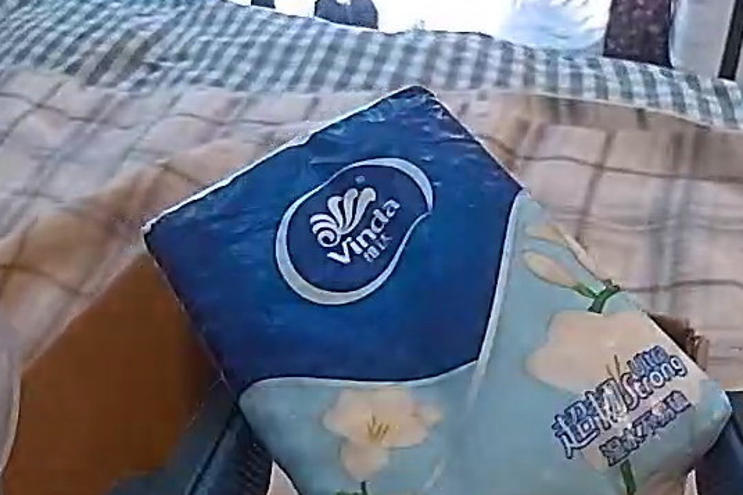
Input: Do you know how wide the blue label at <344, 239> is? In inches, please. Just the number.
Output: 1.0
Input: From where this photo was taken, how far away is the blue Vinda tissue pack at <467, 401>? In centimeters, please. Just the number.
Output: 10.6
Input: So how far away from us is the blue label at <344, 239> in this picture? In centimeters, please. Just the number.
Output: 11.9
